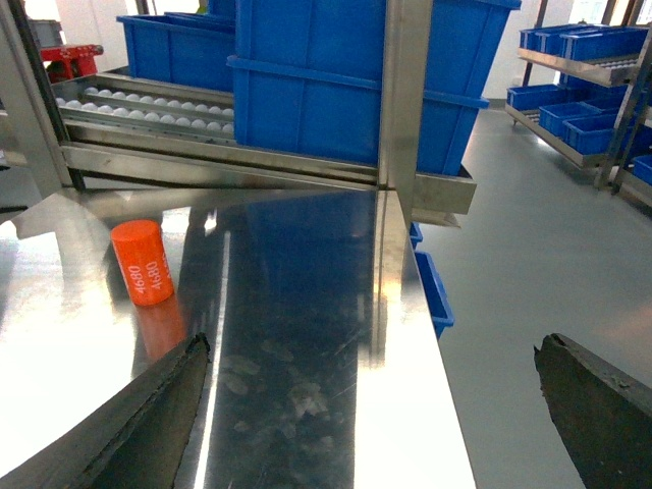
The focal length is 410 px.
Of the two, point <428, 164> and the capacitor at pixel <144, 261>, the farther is point <428, 164>.
